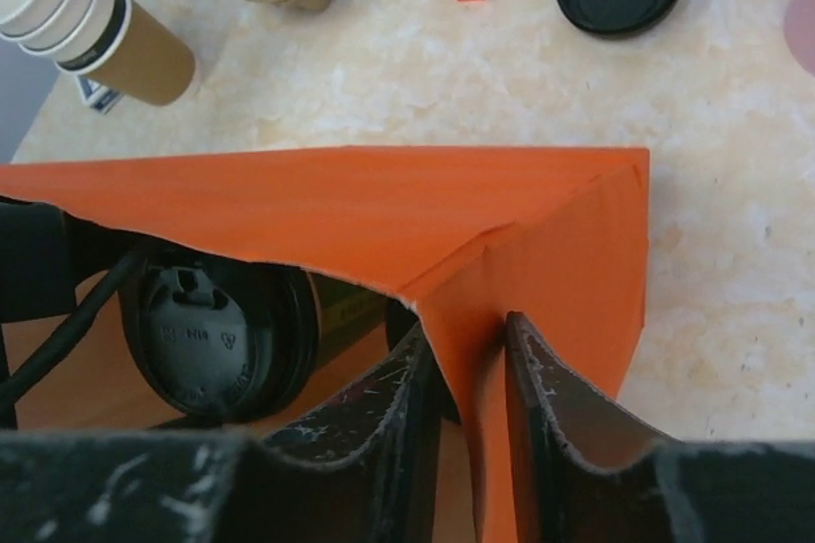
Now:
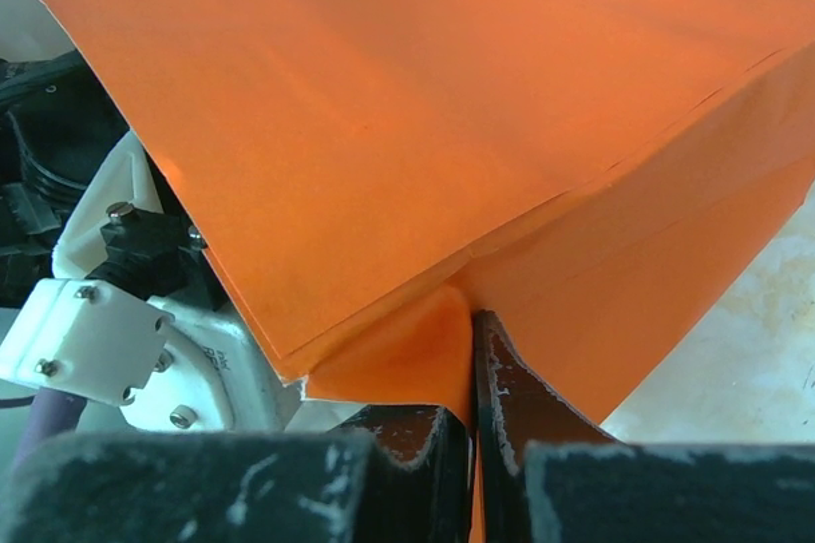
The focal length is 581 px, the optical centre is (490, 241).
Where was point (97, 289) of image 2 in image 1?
moved
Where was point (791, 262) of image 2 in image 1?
[681, 329]
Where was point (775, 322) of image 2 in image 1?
[675, 382]
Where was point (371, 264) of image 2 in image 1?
hidden
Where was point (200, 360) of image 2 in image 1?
moved
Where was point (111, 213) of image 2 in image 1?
moved
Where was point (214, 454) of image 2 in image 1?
on the gripper
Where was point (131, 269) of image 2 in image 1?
moved
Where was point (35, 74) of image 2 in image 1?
moved
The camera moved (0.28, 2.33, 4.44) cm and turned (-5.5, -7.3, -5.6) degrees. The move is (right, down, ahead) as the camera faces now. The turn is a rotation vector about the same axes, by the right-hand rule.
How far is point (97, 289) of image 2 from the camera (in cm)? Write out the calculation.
In image 1: it moved, so can't triangulate
Estimated depth ≈ 10.2 cm
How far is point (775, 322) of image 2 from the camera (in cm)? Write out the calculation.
In image 1: (675, 382)
Lens distortion: small
Without the rotation = (675, 382) rotated by (5.5, 7.3, 5.6) degrees = (743, 351)
Disparity in x = 743 − 775 = -32 px
Pixels from centre = 743 − 490 = 253 px
Depth = (focal length × move right − pixels from centre × move ahead) ÷ disparity = (581 × 0.28 − 253 × 4.44) ÷ (-32) = (162.68 − 1123.32) ÷ (-32) = -960.64 ÷ (-32) = 30.0 cm
